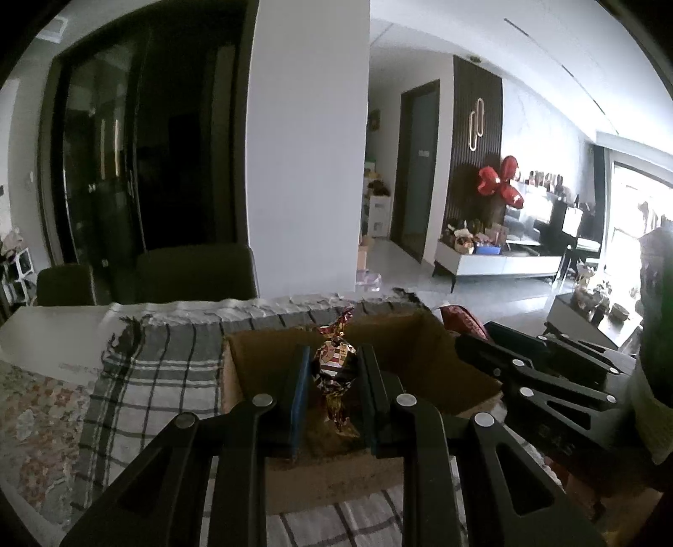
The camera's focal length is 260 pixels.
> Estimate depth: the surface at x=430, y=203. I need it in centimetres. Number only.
248.4
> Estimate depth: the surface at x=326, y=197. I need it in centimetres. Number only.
126.0
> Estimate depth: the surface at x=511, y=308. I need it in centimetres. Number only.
199.8
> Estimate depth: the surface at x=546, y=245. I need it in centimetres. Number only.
255.7
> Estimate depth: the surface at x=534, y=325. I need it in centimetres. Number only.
174.1
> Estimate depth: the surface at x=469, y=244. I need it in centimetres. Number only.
199.7
